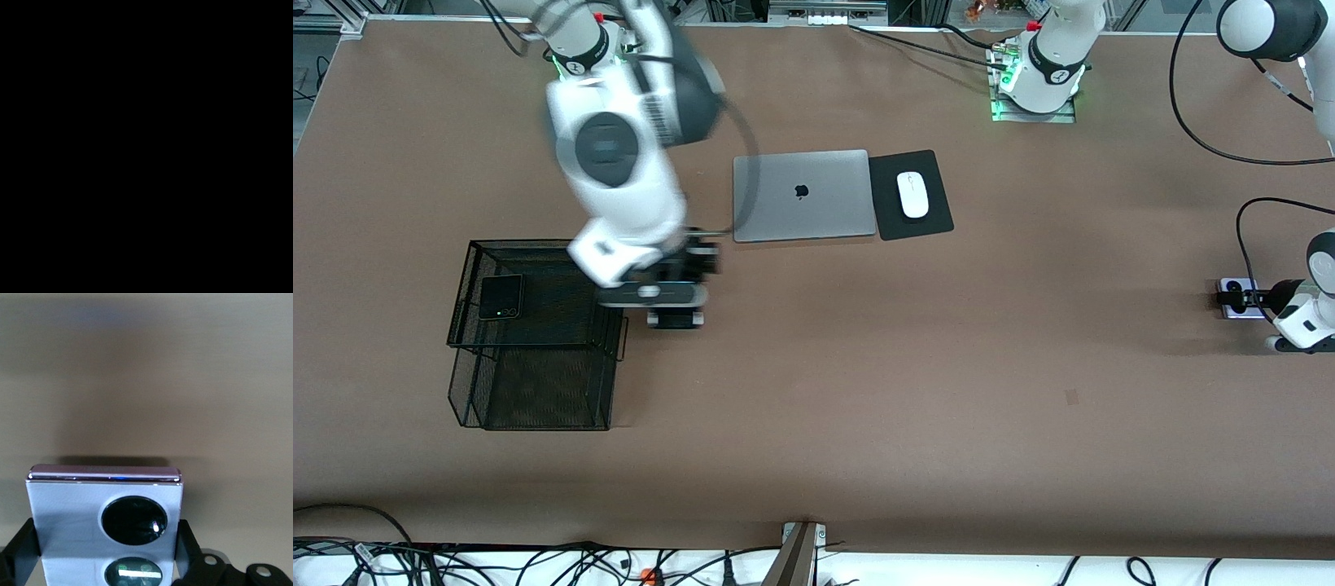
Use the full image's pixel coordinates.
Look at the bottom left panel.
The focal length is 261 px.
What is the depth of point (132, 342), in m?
0.110
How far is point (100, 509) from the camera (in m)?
0.125
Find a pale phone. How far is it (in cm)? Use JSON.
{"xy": [102, 518], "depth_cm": 12.6}
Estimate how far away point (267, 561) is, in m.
0.176
